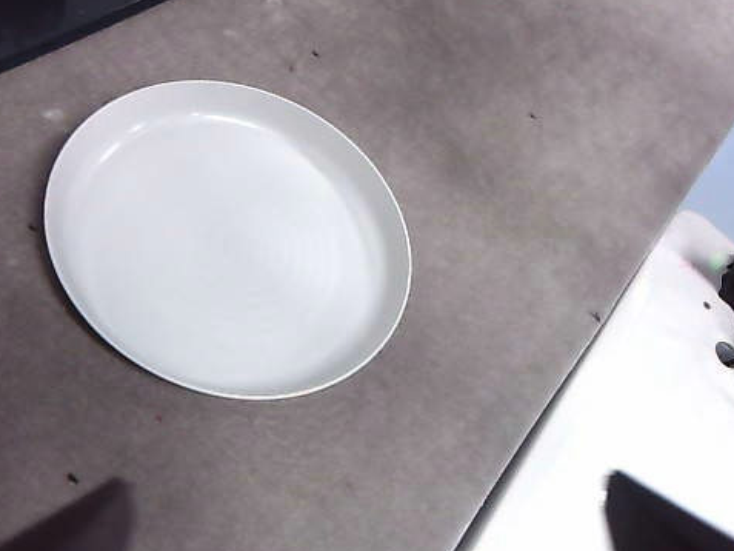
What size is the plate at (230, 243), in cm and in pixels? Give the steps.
Actual size ~ 18.7 cm
Edges: (51, 172), (403, 307)
Size in the image = sqrt((403 - 51)**2 + (307 - 172)**2) = 377 px
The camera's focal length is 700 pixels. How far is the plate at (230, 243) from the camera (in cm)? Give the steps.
Distance from the camera = focal length * actual size / size in the image = 700 * 18.7 / 377 = 34.7 cm
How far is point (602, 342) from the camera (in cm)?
45.3
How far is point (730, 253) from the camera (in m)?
0.544
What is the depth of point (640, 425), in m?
0.435
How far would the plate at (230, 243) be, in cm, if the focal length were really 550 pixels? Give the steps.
Distance from the camera = focal length * actual size / size in the image = 550 * 18.7 / 377 = 27.3 cm
